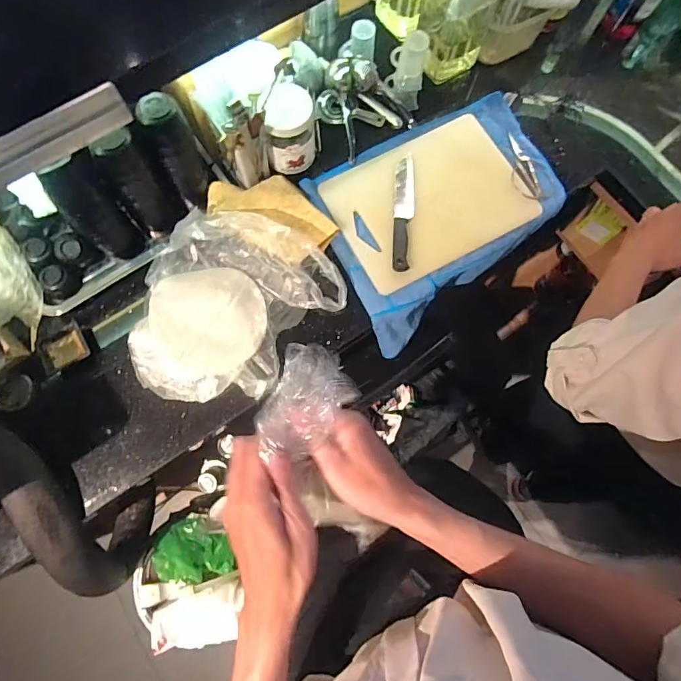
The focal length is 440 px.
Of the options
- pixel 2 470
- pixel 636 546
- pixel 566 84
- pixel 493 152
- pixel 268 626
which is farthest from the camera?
pixel 636 546

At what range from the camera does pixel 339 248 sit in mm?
772

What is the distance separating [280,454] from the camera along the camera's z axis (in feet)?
1.200

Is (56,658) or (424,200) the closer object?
(424,200)

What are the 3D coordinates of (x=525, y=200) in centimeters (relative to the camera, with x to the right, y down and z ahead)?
(33.2, -25.2, 78.9)

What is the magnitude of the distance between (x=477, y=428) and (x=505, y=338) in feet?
1.052

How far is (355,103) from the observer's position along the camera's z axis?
818mm

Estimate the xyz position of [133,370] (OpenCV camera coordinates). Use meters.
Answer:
(-0.346, 0.050, 0.724)

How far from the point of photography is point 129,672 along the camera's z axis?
1449 mm

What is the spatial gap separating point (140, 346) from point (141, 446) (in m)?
0.161

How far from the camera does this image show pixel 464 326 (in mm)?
1461

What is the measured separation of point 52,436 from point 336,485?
56.4 cm

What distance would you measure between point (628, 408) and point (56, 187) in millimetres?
747

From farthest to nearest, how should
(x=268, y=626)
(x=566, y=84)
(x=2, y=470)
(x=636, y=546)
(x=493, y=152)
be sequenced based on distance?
(x=636, y=546) > (x=566, y=84) > (x=493, y=152) > (x=2, y=470) > (x=268, y=626)

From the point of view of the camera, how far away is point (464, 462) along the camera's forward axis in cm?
142.7

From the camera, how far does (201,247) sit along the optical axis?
0.744m

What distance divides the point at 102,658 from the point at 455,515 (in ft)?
5.304

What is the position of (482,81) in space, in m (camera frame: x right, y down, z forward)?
(0.310, -0.566, 0.944)

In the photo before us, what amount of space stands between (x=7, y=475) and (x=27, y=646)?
1056mm

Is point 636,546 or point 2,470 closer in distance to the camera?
point 2,470

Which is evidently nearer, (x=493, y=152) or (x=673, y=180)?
(x=493, y=152)

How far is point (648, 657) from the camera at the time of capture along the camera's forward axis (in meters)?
0.335

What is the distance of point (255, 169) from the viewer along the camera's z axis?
736 millimetres
